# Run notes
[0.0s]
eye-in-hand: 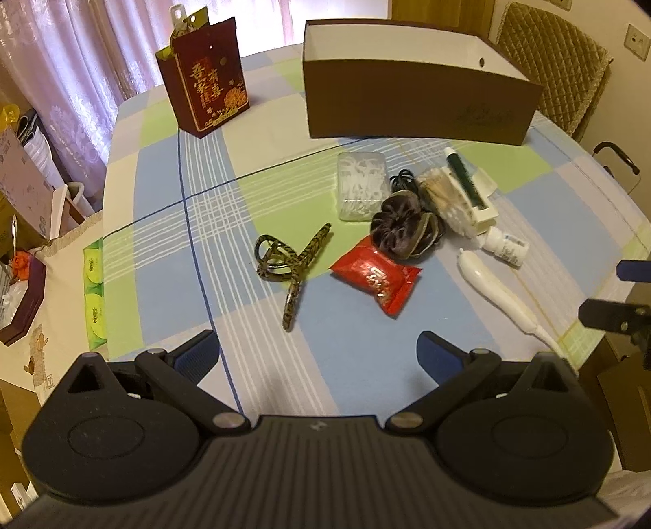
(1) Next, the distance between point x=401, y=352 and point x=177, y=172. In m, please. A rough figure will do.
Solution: approx. 0.36 meters
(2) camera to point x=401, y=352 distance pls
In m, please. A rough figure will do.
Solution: approx. 0.24 meters
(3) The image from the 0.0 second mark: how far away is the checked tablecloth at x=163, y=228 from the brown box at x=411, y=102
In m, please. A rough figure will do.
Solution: approx. 0.35 meters
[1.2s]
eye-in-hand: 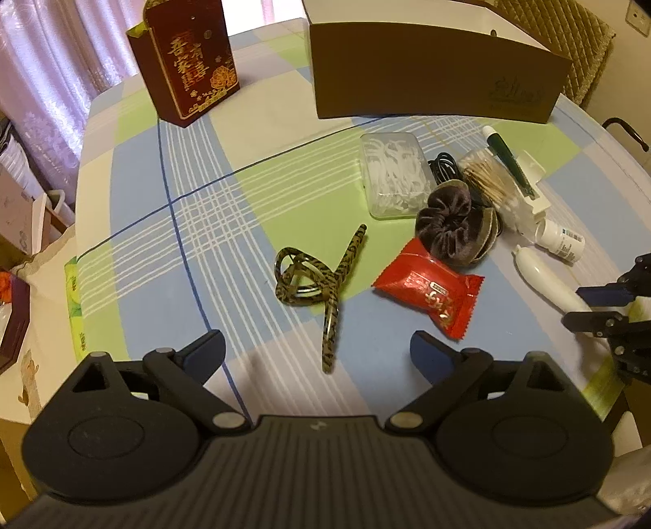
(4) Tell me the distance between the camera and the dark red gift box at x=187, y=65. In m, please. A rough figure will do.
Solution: approx. 0.28 meters
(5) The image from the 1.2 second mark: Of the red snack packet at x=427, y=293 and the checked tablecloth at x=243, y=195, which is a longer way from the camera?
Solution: the checked tablecloth
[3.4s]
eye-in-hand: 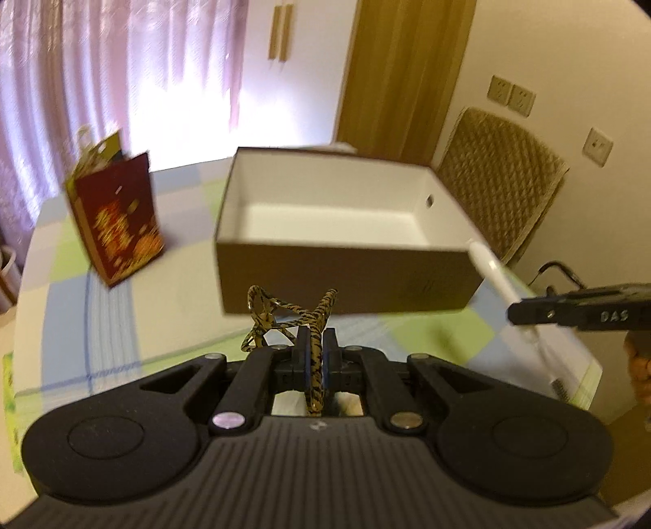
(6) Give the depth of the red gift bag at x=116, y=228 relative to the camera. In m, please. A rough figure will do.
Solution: approx. 0.31 meters
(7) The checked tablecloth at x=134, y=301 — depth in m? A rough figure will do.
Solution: approx. 0.34 meters
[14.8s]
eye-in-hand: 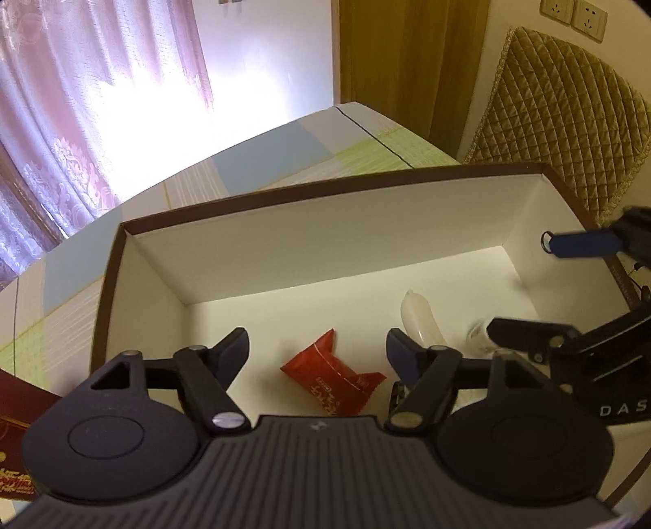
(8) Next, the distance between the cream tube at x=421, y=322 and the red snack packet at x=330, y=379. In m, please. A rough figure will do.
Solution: approx. 0.09 meters
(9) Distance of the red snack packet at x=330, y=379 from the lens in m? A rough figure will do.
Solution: approx. 0.20 meters
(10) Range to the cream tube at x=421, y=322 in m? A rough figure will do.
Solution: approx. 0.24 meters
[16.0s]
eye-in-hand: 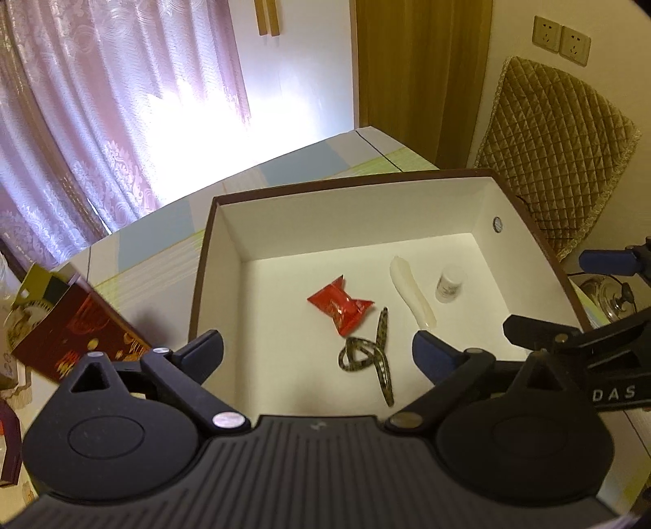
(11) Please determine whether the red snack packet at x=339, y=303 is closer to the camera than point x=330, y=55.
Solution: yes
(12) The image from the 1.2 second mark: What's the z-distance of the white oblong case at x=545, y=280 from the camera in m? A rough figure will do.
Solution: approx. 0.19 meters
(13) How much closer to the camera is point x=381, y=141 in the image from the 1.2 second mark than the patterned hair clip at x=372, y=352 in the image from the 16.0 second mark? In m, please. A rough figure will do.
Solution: 0.04 meters
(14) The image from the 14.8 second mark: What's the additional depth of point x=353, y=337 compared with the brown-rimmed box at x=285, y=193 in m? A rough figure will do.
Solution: approx. 0.06 meters
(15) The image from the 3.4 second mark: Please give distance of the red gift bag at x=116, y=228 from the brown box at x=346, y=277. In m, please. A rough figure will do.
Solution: approx. 0.28 meters
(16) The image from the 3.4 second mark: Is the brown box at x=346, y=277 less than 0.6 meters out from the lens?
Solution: yes
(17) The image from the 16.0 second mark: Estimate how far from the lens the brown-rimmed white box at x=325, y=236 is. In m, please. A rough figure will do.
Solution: approx. 0.39 meters
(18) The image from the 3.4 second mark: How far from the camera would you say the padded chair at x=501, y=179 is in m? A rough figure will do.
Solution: approx. 0.82 meters
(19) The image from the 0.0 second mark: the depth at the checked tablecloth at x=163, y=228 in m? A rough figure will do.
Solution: approx. 0.33 meters
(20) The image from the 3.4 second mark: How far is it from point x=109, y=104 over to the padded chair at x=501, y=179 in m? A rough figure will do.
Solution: approx. 1.59 meters
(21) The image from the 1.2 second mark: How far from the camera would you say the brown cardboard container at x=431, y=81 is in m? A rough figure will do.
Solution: approx. 0.28 meters
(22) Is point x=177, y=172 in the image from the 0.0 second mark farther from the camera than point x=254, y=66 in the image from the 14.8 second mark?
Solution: no
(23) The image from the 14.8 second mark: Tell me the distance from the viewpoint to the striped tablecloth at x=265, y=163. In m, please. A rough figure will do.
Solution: approx. 0.39 meters
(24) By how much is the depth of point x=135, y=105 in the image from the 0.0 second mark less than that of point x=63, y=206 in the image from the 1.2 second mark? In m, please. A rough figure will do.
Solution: 0.56 meters
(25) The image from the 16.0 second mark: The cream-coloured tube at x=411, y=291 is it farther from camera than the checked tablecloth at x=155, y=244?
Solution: no
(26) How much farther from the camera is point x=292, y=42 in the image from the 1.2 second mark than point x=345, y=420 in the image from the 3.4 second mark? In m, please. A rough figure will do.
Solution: 0.39 meters
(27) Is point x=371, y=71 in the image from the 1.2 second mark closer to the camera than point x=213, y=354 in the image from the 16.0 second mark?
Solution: no
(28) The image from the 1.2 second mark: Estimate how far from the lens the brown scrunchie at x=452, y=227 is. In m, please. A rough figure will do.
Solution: approx. 0.21 meters
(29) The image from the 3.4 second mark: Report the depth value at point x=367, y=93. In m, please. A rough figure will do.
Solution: approx. 0.75 meters
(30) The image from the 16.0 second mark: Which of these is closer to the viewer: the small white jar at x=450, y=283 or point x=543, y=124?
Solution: the small white jar at x=450, y=283
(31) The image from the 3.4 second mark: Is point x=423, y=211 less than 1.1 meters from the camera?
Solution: yes
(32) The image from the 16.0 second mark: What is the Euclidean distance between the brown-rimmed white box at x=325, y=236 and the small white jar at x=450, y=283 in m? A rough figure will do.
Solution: approx. 0.16 meters
